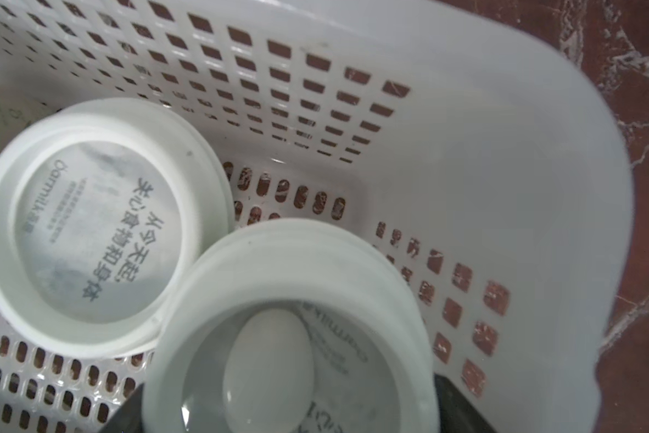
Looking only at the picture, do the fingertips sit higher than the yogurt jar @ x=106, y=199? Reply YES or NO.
NO.
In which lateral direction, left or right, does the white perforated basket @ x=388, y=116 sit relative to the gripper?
Compared with the jaws, the white perforated basket @ x=388, y=116 is off to the right.
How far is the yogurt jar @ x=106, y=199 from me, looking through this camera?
From where the picture was taken, the yogurt jar @ x=106, y=199 is about 108 mm away.
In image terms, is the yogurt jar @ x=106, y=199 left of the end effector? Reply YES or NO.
YES
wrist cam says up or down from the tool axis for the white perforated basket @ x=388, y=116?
In the wrist camera image, pointing straight at the white perforated basket @ x=388, y=116 requires the gripper to move up.
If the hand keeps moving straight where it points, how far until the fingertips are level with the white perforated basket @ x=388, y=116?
The gripper's remaining advance to be level with the white perforated basket @ x=388, y=116 is 44 mm.
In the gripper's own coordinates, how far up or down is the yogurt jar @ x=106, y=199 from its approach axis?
In the tool frame, the up-or-down offset from the tool line to the yogurt jar @ x=106, y=199 is 36 mm up.
